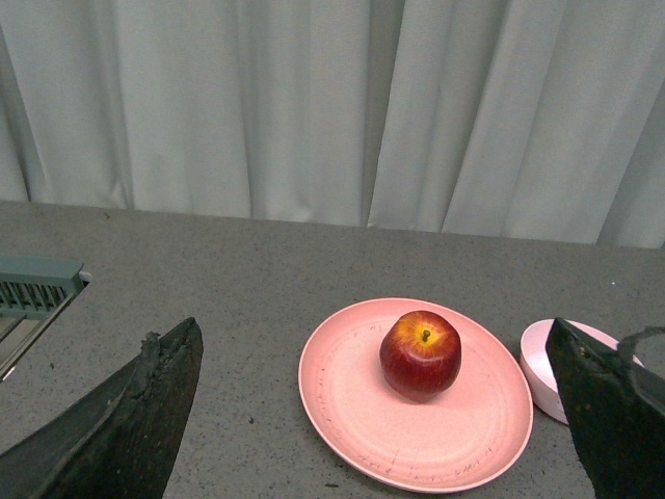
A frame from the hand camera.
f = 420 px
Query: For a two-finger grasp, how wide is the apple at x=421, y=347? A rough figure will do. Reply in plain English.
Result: The real width of the apple at x=421, y=347 is roughly 7 cm.
